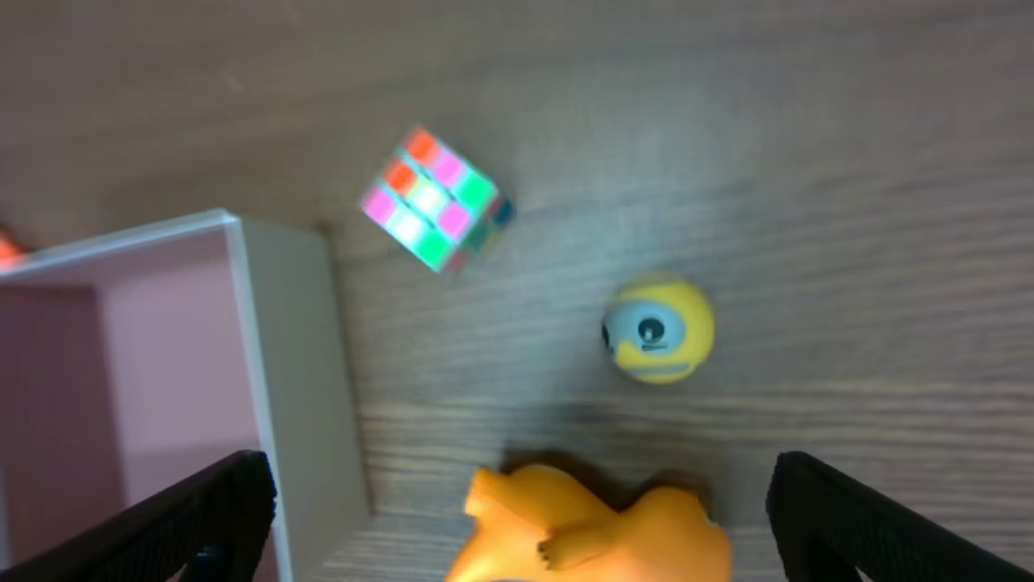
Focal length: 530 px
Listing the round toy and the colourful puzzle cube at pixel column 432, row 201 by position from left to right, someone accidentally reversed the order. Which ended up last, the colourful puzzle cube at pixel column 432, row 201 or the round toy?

the colourful puzzle cube

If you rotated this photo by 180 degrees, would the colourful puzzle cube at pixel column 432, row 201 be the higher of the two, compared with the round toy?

no

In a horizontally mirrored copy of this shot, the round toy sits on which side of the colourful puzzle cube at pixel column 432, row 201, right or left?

left

